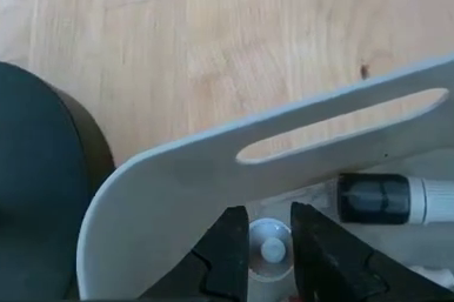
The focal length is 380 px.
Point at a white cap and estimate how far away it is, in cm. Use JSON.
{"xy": [440, 202], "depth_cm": 13.0}
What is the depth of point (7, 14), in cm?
22.2
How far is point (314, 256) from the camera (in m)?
0.081
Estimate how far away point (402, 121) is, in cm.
10.8
